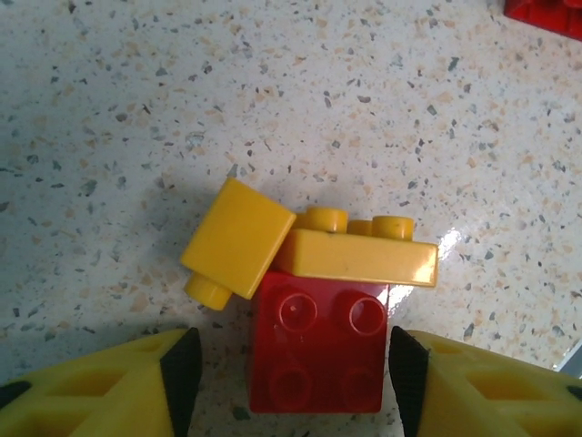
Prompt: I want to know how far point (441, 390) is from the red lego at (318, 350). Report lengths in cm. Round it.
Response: I get 3 cm.

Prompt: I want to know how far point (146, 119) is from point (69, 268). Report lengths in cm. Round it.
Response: I get 4 cm.

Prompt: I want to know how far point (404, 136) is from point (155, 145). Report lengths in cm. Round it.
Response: I get 7 cm.

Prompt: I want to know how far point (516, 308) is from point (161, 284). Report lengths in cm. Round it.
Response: I get 11 cm.

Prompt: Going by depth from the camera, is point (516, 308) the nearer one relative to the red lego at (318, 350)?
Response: no

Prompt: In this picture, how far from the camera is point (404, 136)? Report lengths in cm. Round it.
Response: Looks like 11 cm.

